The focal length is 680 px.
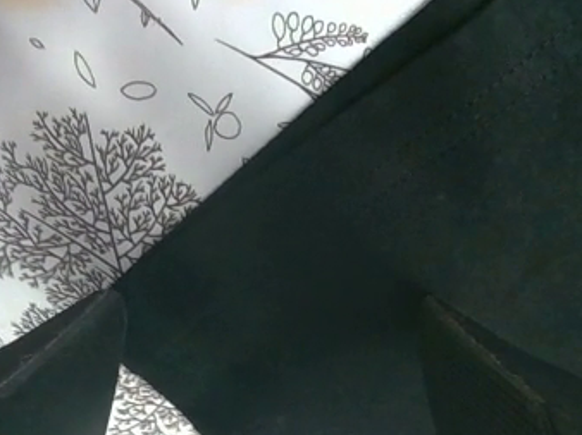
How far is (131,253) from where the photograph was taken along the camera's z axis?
0.15 meters

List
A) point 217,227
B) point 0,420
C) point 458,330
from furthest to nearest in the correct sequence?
point 217,227 > point 458,330 > point 0,420

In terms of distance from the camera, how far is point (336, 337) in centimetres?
15.6

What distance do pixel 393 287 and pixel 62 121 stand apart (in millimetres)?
81

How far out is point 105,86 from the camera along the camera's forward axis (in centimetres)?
14.2

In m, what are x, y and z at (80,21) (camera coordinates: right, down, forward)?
(-0.043, -0.040, 0.138)

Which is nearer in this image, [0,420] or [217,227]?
[0,420]

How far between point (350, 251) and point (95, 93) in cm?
6.4

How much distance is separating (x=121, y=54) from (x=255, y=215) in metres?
0.04

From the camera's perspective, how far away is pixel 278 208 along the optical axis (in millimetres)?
147

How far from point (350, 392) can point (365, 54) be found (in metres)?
0.08

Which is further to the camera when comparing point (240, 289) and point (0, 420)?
point (240, 289)

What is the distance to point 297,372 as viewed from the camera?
0.16 m

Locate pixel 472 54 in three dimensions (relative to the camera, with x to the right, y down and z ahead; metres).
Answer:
(0.035, -0.032, 0.133)

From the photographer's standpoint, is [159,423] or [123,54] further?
[159,423]

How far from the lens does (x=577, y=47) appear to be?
0.13m

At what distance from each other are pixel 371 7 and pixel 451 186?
0.04 metres

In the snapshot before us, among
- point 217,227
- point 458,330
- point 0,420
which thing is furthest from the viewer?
point 217,227

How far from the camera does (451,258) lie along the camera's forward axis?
0.15m

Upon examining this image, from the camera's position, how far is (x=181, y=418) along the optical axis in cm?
16.8

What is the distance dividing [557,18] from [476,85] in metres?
0.02

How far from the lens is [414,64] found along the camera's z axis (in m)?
0.13

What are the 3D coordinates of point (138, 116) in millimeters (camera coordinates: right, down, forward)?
(-32, -22, 143)
